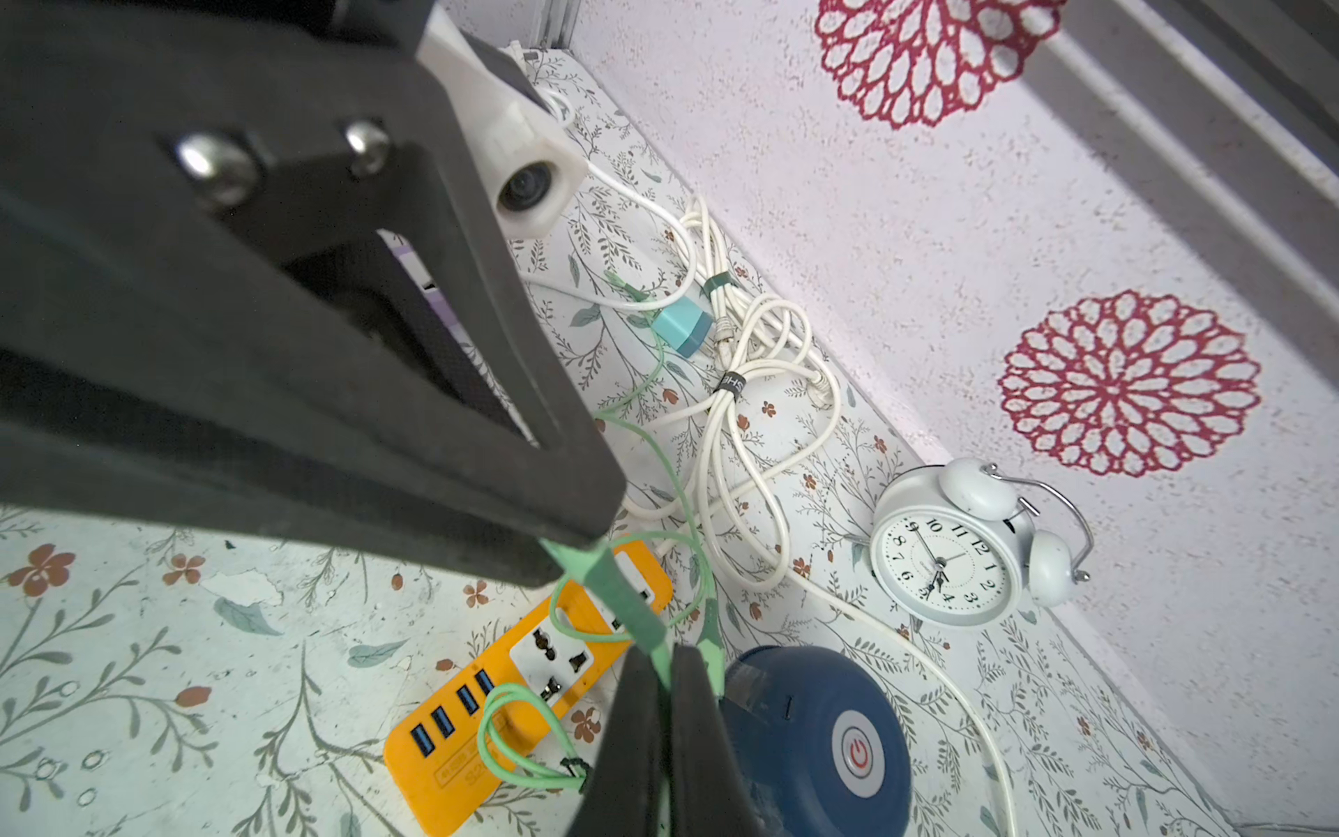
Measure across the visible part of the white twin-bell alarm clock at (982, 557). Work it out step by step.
Actual size ≈ 11.9 cm
Edge pixels: (960, 458), (997, 619)
Size in pixels = √((997 − 960)² + (619 − 458)²) = 165 px
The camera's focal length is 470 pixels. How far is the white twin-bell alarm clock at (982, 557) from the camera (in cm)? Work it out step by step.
Depth = focal length × actual size / size in pixels = 470 × 11.9 / 165 = 33.9 cm
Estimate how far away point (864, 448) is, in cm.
49.7
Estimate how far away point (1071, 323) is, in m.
0.43
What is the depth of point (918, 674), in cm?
38.8
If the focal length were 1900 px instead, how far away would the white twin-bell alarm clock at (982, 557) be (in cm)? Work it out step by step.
Depth = focal length × actual size / size in pixels = 1900 × 11.9 / 165 = 137.0 cm
